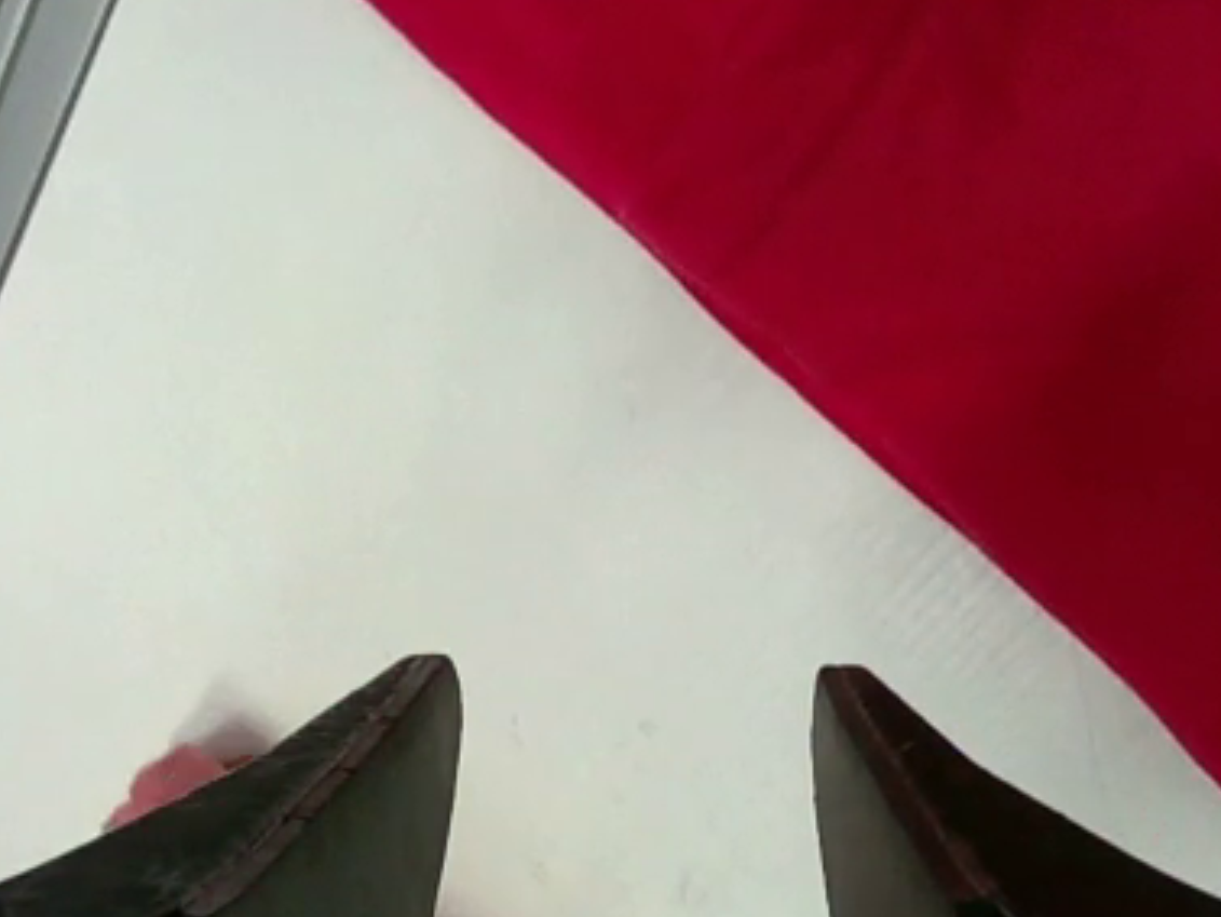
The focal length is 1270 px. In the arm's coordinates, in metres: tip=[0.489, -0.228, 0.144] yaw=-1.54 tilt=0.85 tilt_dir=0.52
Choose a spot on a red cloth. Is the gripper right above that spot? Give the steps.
Red cloth: pixel (1199, 147)
Spot straight below the gripper: (934, 547)
Offset right in the image ≈ 0.047 m
Offset up in the image ≈ 0.073 m
Image right, in the arm's axes = (cos(yaw), sin(yaw)) = (cos(-1.54), sin(-1.54)) = (0.031, -1.000)
Image up, in the arm's axes = (-sin(yaw), cos(yaw)) = (1.000, 0.031)
Move = offset right × image right + offset up × image up = 0.047 × (0.031, -1.000) + 0.073 × (1.000, 0.031) = (0.074, -0.045) m
New position = tip + move = (0.489, -0.228) + (0.074, -0.045) = (0.563, -0.273) m
Distance to move = √(0.074² + (-0.045)²) = 0.087 m
Lined up (within 0.02 m)? 0.087 ≥ 0.02, so no
